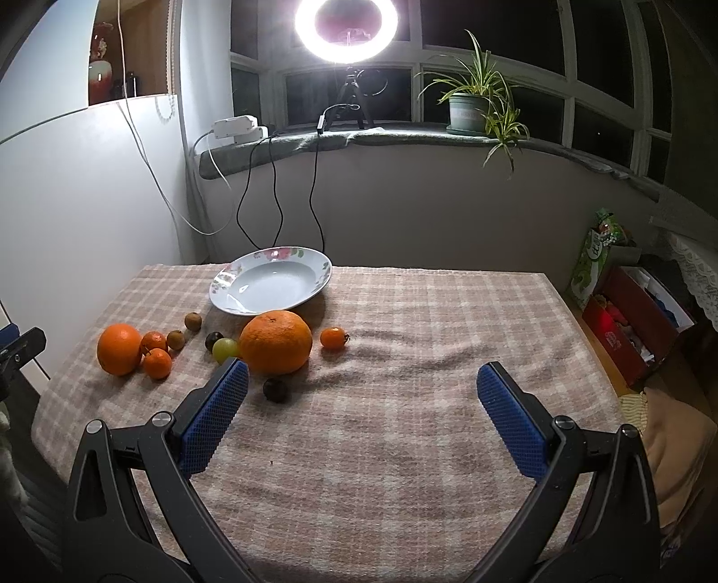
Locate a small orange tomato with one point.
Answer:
(333, 337)

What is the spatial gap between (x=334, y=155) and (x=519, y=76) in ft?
3.448

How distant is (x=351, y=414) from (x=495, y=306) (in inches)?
9.06

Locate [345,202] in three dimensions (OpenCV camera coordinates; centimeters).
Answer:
(-3.6, -19.3, 63.7)

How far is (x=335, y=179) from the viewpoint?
1.993ft

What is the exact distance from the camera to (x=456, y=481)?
0.160 m

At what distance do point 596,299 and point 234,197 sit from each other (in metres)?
1.083

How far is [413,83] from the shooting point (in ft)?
3.011

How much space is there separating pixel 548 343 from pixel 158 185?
2.708 ft

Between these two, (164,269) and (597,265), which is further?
(597,265)

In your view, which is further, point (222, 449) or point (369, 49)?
point (369, 49)

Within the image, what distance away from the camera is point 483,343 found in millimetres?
280

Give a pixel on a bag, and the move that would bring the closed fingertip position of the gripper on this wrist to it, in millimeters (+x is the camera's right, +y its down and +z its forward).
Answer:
(588,262), offset (667, -100, 473)

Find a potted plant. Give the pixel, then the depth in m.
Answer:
[471,110], 0.517 m

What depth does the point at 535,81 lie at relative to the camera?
819mm

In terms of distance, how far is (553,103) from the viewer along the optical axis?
2.806ft

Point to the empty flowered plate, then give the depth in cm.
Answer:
[270, 286], 38.7 cm

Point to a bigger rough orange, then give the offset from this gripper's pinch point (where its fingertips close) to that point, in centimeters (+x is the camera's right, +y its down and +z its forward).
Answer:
(275, 342), offset (-8.0, 1.8, 11.5)

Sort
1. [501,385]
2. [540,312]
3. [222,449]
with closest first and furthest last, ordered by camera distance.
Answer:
[501,385] → [222,449] → [540,312]

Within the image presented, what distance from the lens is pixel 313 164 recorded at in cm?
59.0

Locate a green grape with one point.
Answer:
(225, 350)

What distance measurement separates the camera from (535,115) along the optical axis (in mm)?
915

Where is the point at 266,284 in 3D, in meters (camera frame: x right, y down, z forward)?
(-0.139, 0.000, 0.393)
